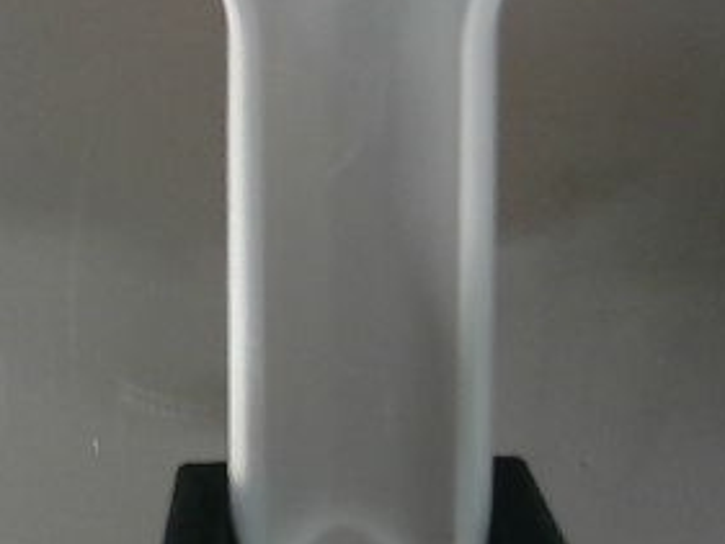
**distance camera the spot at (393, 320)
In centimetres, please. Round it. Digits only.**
15

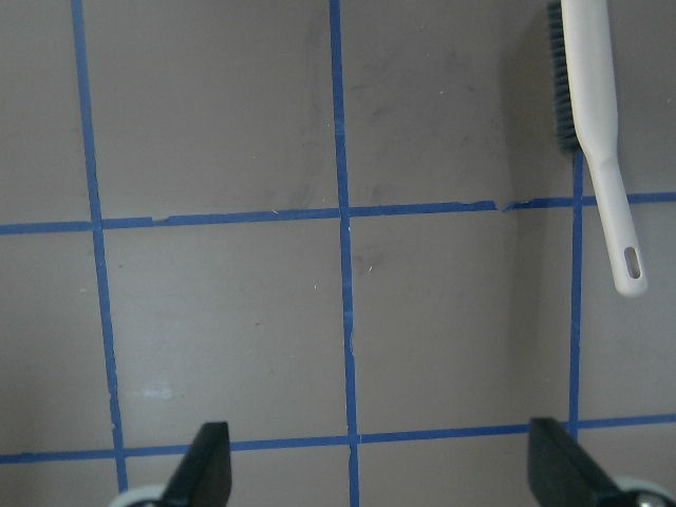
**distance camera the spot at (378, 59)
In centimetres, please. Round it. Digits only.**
47

